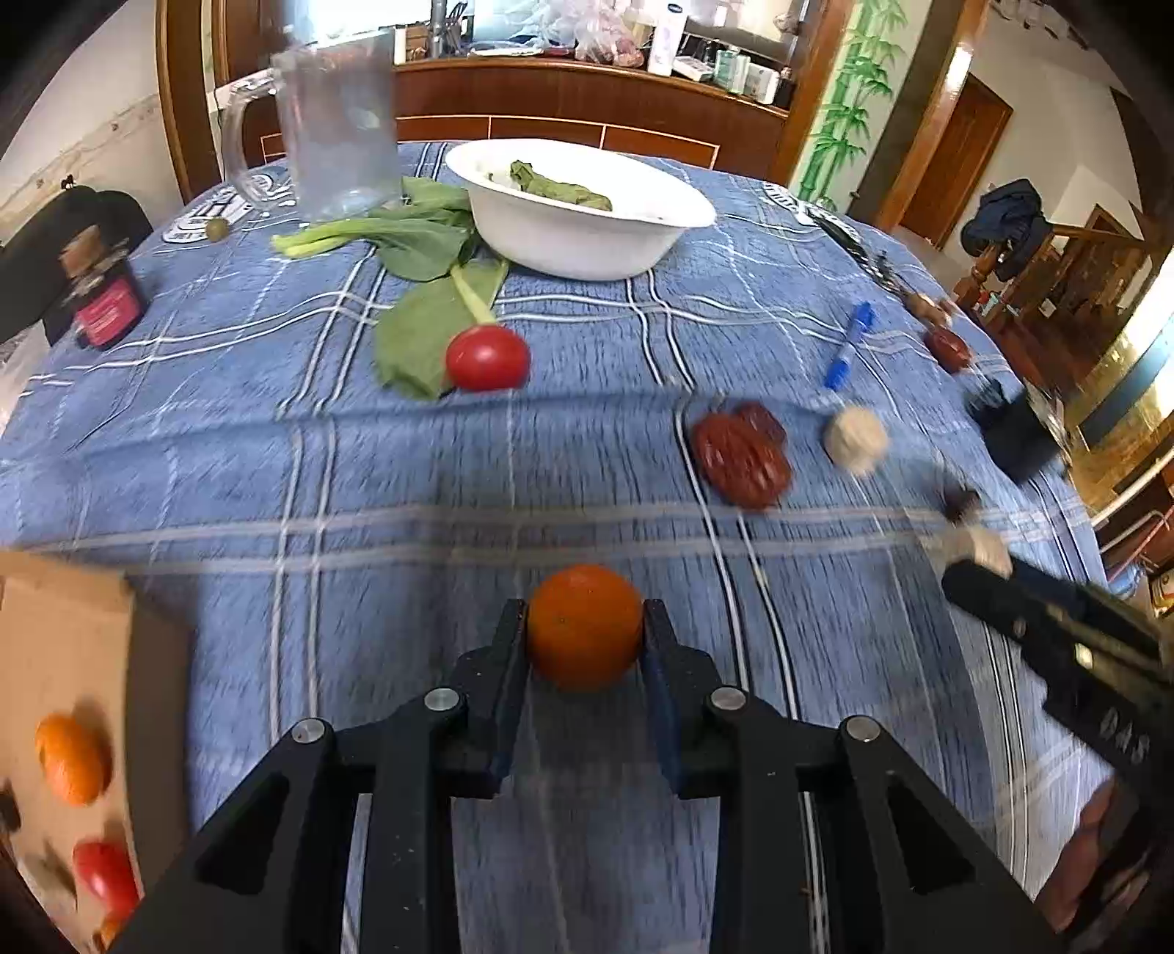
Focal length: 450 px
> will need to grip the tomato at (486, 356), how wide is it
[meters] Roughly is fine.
~0.03 m.
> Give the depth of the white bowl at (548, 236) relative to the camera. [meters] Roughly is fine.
~0.19 m.
